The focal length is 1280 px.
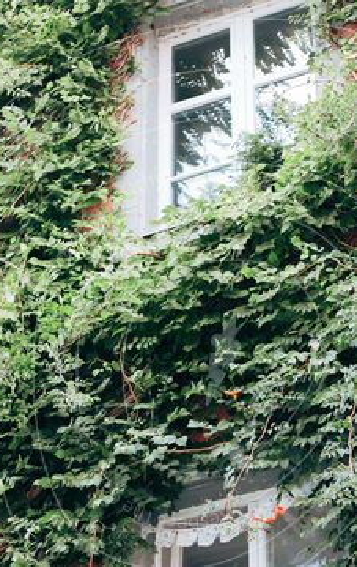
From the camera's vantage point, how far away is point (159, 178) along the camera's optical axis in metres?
6.60

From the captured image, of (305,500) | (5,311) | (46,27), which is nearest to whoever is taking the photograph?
(305,500)

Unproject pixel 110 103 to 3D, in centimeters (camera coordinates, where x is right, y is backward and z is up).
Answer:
(-35, -680, 93)

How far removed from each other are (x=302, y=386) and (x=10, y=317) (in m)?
1.39

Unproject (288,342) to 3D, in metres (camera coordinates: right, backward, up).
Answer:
(0.44, -5.12, -0.24)

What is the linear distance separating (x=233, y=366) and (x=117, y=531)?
81 centimetres

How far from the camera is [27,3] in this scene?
23.5 feet

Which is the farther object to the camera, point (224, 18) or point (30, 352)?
point (224, 18)

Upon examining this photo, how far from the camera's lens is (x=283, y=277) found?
5177 millimetres

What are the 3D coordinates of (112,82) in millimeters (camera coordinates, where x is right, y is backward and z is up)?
(-348, -6950, 1056)

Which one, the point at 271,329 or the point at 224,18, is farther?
the point at 224,18

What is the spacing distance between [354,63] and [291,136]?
433 mm

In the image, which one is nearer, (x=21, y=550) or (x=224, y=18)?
(x=21, y=550)

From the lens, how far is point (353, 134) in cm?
544

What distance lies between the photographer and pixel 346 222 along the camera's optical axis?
536cm

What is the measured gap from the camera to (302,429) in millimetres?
4890

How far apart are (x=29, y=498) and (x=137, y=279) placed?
3.38 ft

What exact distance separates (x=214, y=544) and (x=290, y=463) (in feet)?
1.74

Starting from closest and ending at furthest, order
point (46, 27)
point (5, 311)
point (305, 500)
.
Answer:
point (305, 500) < point (5, 311) < point (46, 27)

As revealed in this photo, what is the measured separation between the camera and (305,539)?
489cm

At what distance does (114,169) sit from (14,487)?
1862 mm

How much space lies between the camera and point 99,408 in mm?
5309

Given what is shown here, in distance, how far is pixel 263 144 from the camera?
588 centimetres
